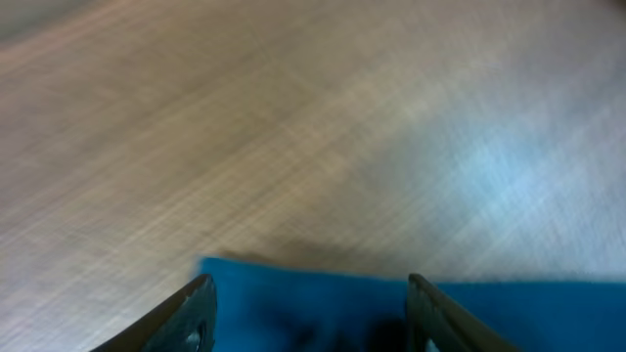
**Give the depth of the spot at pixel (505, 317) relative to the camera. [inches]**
Around 5.3 in.

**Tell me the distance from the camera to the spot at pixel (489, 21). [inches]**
Around 7.8 in.

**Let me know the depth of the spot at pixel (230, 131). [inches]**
Around 6.4 in.

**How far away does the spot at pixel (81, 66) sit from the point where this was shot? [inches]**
Around 6.8 in.

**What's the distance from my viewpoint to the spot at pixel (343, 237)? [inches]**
Around 5.7 in.

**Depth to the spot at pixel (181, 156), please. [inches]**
Around 6.2 in.

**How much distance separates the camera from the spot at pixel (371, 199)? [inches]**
Around 6.0 in.

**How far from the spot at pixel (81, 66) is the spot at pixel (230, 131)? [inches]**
Around 3.7 in.

